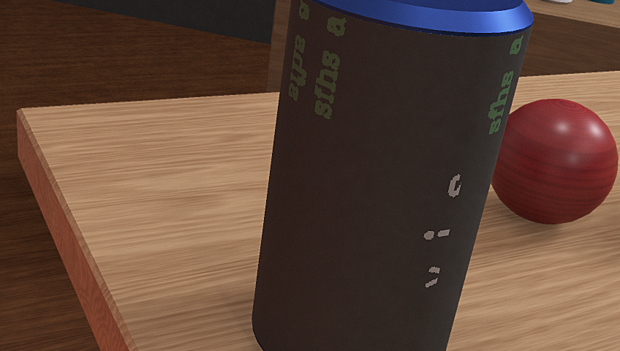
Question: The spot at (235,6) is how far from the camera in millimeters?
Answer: About 3359 mm

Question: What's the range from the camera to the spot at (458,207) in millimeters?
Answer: About 214 mm

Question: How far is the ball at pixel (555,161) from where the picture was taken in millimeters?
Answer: About 327 mm

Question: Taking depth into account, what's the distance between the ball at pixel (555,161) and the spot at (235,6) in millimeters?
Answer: About 3143 mm

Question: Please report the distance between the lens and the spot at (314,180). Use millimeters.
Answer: About 212 mm

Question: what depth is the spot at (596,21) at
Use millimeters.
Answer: About 1266 mm

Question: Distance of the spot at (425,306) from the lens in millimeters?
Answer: About 227 mm

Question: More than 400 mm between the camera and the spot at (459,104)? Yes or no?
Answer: No

